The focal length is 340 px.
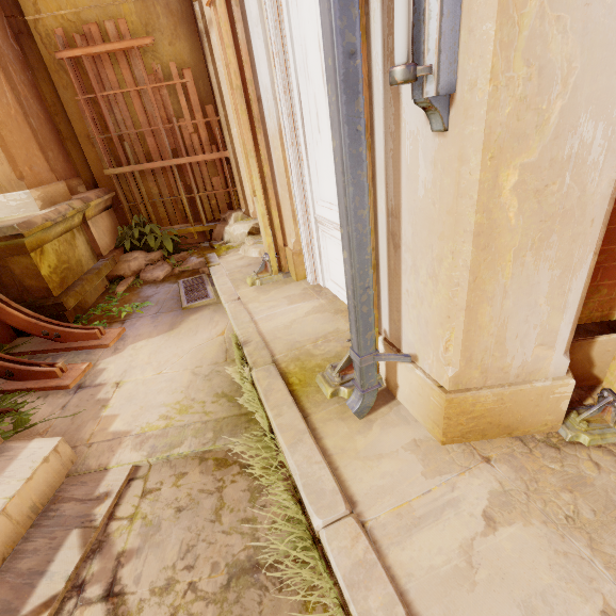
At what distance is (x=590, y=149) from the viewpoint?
1339mm

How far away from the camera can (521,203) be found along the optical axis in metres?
1.43

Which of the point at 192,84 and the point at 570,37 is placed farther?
the point at 192,84

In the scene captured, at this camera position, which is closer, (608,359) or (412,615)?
(412,615)

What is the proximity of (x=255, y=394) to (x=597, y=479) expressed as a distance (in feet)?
7.33

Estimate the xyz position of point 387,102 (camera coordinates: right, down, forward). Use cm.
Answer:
(39, -100, 171)

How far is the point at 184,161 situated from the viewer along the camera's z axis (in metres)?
6.02

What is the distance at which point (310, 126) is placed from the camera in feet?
11.1

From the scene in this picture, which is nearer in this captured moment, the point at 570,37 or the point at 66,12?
the point at 570,37

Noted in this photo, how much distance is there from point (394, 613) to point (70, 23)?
25.5 feet

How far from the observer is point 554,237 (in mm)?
1502

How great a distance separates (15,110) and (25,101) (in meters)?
0.60

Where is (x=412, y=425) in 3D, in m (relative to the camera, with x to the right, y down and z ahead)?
(0.70, 0.79, 2.23)

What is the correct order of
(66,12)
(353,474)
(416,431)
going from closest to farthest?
1. (353,474)
2. (416,431)
3. (66,12)

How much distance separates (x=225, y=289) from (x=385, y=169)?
10.4 ft

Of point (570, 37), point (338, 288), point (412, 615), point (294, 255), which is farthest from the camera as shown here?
point (294, 255)

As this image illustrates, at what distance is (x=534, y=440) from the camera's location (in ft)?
6.57

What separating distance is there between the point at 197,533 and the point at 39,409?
7.26 ft

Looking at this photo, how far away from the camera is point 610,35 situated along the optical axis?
117 cm

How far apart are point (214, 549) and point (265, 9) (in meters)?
4.29

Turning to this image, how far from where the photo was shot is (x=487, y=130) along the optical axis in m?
1.30

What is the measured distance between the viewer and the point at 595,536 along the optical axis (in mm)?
1527

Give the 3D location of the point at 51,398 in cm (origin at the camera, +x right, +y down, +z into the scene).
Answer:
(-247, 88, 330)
